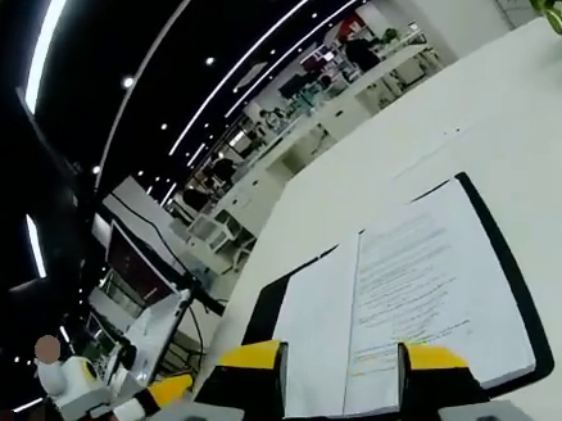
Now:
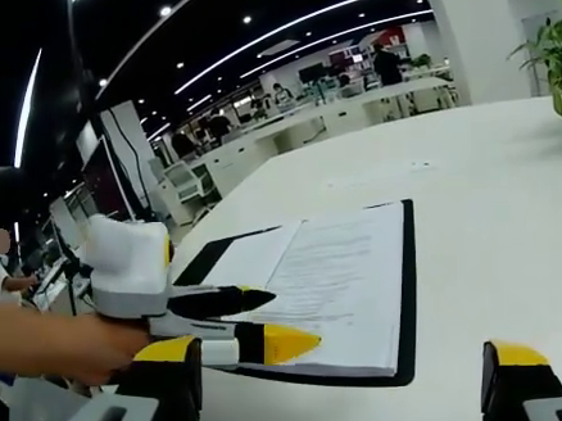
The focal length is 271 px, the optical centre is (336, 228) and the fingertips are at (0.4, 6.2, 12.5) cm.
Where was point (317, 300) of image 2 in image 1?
[419, 318]
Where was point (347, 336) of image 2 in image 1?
[474, 347]
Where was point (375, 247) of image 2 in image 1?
[453, 237]
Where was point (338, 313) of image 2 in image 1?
[450, 325]
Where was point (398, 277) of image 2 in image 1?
[495, 263]
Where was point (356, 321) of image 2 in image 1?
[474, 327]
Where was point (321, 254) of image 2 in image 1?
[399, 265]
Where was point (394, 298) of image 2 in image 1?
[503, 288]
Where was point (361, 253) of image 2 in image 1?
[441, 249]
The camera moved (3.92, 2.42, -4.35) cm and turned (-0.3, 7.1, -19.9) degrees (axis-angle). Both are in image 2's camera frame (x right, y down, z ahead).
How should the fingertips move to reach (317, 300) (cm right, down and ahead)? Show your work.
Match in image 1: (419, 318)
Lens distortion: too large to triangulate
Depth ≈ 30.6 cm
Right of the camera ≈ -2.2 cm
Down from the camera ≈ 8.4 cm
Offset = (right, down, depth) − fingertips = (-2.2, 8.4, 30.6) − (0.4, 6.2, 12.5) = (-2.6, 2.2, 18.1) cm
If I closed now, would that point be between the fingertips? no
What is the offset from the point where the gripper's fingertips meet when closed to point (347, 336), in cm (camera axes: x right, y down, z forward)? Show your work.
Match in image 1: (474, 347)
Lens distortion: too large to triangulate
Depth ≈ 24.6 cm
Right of the camera ≈ 1.0 cm
Down from the camera ≈ 10.4 cm
Offset = (right, down, depth) − fingertips = (1.0, 10.4, 24.6) − (0.4, 6.2, 12.5) = (0.6, 4.2, 12.1) cm
If I closed now, would that point be between the fingertips? no
